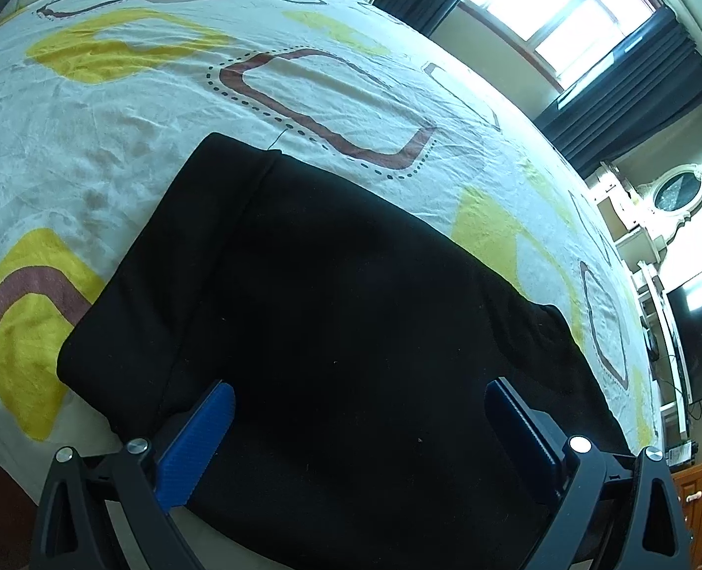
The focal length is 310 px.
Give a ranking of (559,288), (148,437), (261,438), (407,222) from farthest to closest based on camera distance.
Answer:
(559,288), (407,222), (261,438), (148,437)

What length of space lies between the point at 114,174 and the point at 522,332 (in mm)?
285

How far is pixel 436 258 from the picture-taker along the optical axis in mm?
168

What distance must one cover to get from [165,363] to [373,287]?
0.095 metres

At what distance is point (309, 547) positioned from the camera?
8.8cm

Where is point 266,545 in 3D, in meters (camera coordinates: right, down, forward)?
(-0.034, 0.101, 0.083)

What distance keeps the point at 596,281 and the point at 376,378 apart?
1.936ft

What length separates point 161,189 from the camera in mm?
135

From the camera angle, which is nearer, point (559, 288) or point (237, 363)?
point (237, 363)

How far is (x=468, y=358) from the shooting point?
0.527ft

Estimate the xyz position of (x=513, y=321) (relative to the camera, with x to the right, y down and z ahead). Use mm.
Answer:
(116, 25, 196)

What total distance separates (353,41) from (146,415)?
23.65 inches

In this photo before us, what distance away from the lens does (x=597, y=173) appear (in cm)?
206.0

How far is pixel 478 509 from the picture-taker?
127mm

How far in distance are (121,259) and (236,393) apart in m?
0.081

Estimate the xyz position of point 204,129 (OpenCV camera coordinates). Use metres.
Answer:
(-0.097, -0.104, 0.168)

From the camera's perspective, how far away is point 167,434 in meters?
0.066

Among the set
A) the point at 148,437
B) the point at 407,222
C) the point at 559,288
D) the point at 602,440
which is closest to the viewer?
the point at 148,437

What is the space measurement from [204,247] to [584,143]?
3.229m

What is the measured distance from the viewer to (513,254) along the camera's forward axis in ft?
0.942

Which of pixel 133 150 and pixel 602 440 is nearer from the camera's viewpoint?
pixel 133 150

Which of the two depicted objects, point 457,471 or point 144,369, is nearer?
point 144,369

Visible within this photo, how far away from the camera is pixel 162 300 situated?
10.5cm
